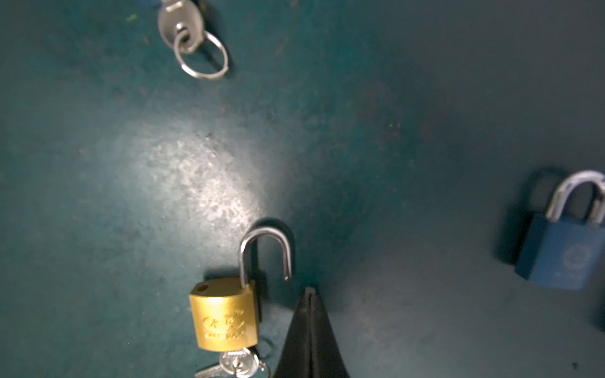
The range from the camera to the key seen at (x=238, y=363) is 10.8 cm.
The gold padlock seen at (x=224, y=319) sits 8.9 cm from the camera.
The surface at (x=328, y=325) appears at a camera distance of 7.6 cm.
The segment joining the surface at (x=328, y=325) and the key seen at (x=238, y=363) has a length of 6.1 cm.
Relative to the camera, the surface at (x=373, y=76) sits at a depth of 7.5 cm.
